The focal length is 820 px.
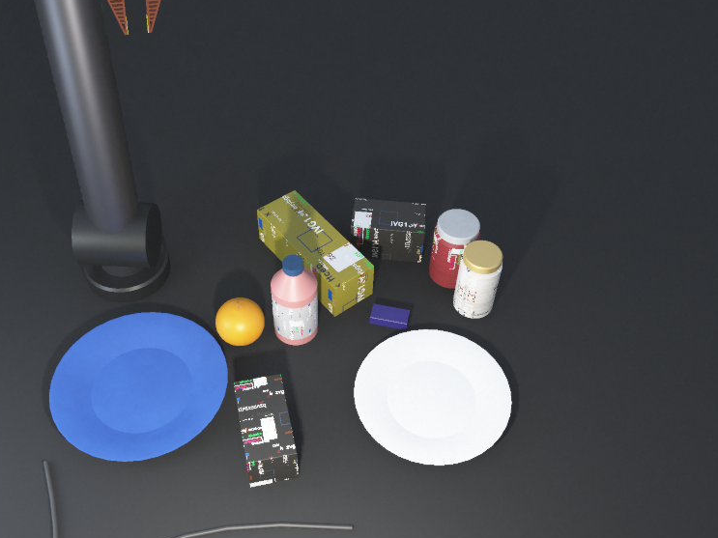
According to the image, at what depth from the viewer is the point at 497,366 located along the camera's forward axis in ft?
3.996

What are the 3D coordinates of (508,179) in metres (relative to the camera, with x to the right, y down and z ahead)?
(0.275, -0.165, 1.507)

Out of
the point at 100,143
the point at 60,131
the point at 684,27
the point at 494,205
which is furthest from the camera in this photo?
the point at 684,27

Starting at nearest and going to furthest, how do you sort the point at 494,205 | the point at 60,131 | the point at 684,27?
the point at 494,205, the point at 60,131, the point at 684,27

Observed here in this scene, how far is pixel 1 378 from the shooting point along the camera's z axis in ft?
3.944

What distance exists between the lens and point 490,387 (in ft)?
3.941

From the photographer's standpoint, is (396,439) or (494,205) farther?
(494,205)

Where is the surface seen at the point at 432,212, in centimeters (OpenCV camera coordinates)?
(12.9, -9.9, 144.6)

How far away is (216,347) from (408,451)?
0.324 m

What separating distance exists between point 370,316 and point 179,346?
0.295 m

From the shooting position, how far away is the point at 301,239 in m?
1.301

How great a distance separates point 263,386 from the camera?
1.123 m

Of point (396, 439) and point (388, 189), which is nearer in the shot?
point (396, 439)

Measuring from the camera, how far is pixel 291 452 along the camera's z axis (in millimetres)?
1060

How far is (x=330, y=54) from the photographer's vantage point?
1739 mm

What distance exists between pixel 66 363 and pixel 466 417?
58.7 centimetres

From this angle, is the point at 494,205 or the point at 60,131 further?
the point at 60,131

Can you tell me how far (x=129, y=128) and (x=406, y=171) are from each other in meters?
0.536

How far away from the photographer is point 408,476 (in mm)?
1119

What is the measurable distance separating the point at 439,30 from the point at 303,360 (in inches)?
35.93

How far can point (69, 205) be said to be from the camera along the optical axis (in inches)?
56.42

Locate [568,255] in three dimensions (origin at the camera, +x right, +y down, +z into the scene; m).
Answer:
(0.355, -0.023, 1.390)

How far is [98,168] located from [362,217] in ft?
1.376
